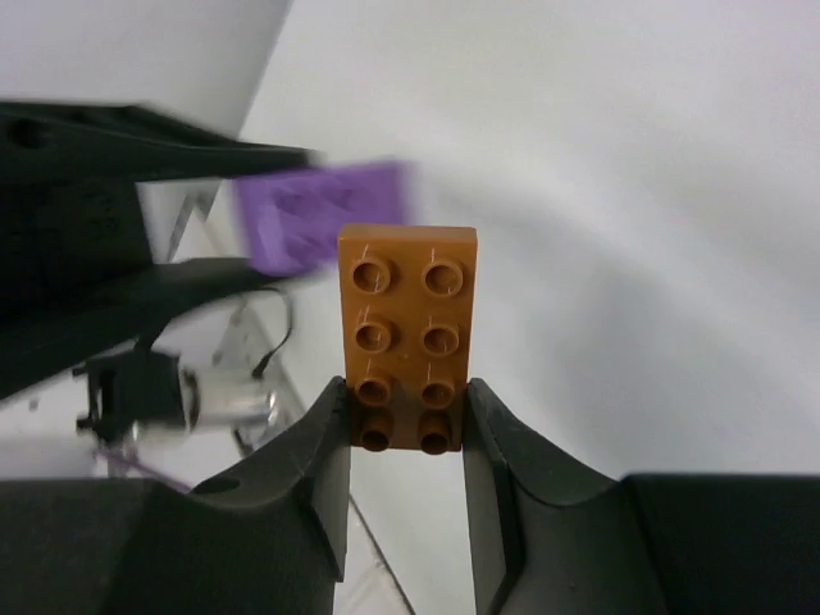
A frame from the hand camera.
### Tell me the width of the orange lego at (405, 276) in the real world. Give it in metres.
I'd estimate 0.029 metres.

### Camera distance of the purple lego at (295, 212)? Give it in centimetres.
Its depth is about 16.8 centimetres.

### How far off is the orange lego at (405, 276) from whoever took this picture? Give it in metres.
Depth: 0.108 metres.

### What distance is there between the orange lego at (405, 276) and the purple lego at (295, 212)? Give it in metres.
Close to 0.075 metres.

